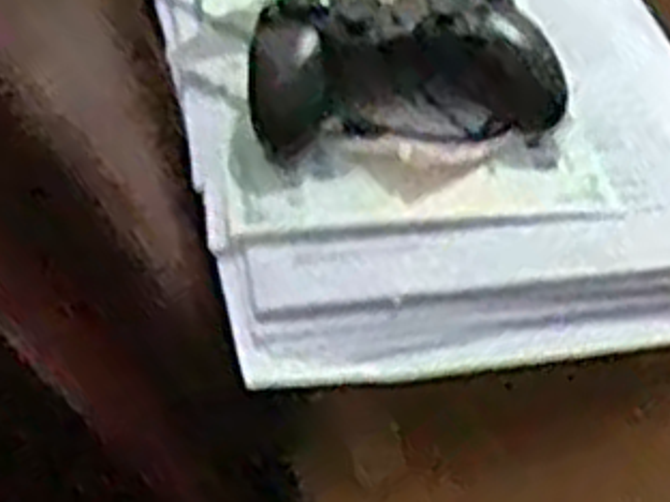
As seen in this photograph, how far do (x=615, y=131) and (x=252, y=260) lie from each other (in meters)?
0.195

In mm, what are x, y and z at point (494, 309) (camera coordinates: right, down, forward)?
(68, 25, 632)

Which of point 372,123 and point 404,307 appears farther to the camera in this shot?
point 372,123

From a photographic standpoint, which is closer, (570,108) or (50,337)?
(50,337)

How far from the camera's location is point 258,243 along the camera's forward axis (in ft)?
2.135

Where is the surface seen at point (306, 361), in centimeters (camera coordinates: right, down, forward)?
(-1.2, 4.5, 60.6)

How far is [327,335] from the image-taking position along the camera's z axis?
2.015ft

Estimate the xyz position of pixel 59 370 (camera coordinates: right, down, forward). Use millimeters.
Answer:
(-116, 50, 638)

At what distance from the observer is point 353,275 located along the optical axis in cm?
64.2

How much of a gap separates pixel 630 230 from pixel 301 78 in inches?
6.71

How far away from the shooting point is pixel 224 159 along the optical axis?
69.3 cm

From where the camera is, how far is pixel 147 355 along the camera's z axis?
0.663 meters

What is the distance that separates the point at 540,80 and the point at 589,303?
139 millimetres

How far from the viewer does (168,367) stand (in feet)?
2.206

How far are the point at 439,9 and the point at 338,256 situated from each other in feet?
0.514

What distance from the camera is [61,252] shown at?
612 millimetres

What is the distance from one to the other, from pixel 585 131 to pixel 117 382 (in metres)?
0.251

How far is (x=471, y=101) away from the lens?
71.9 centimetres

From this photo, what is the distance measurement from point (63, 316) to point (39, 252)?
0.035m

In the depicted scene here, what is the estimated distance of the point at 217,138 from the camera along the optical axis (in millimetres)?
710
